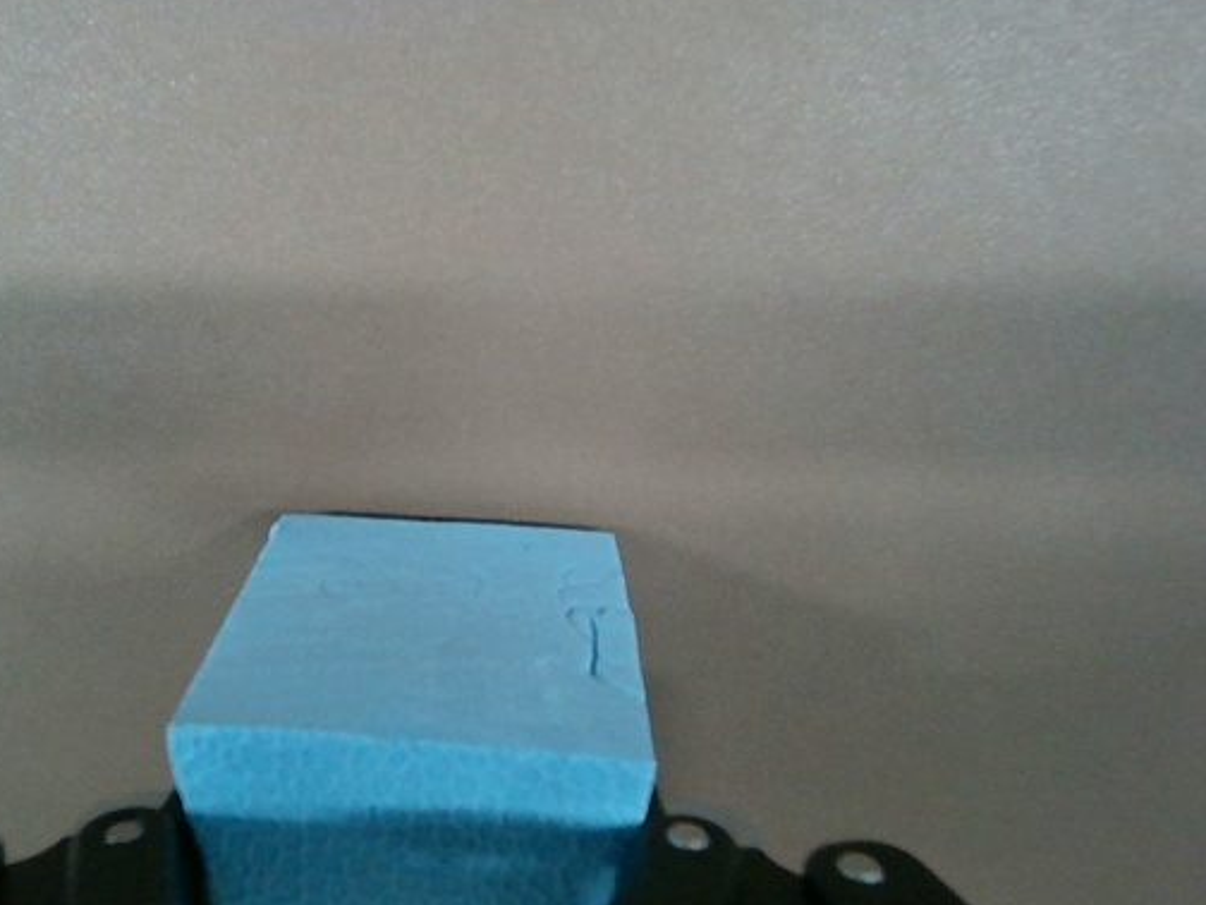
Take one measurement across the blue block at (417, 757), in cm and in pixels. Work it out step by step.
Physical span ≈ 6.0 cm
Edge pixels: (171, 757), (652, 757)
Apparent span = 652 - 171 = 481 px
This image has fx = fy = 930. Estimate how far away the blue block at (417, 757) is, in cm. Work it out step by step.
Depth = focal length × physical span / apparent span = 930 × 6.0 / 481 = 11.6 cm
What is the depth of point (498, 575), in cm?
14.8
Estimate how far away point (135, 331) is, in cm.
15.8
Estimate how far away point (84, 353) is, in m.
0.16
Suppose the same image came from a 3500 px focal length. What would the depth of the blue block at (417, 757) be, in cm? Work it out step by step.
Depth = focal length × physical span / apparent span = 3500 × 6.0 / 481 = 43.7 cm
